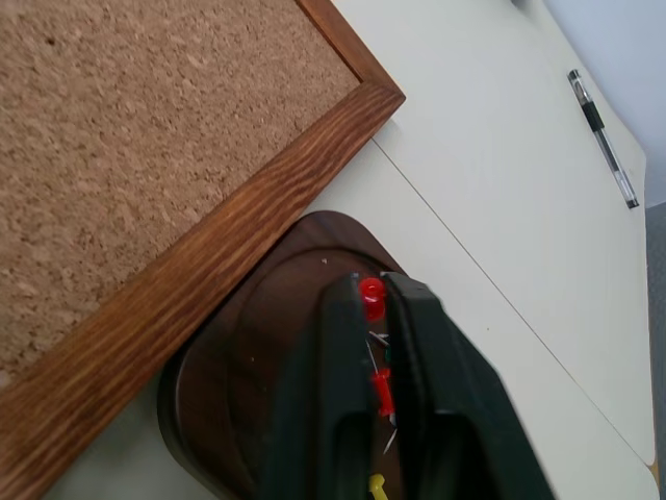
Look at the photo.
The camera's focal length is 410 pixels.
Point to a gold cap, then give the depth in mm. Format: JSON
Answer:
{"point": null, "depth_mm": null}
distance from camera to point <539, 149> in mm? A rough figure will do. Format: JSON
Answer:
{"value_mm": 317}
Do you think point <645, 420> or point <363, 357> is closer to the camera? Format: JSON
Answer:
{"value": "point <363, 357>"}
Locate a red-headed pushpin and estimate the distance from the camera (mm). Format: JSON
Answer:
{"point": [370, 296], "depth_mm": 95}
Can you see a small dark reddish-brown tray? Format: JSON
Answer:
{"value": true}
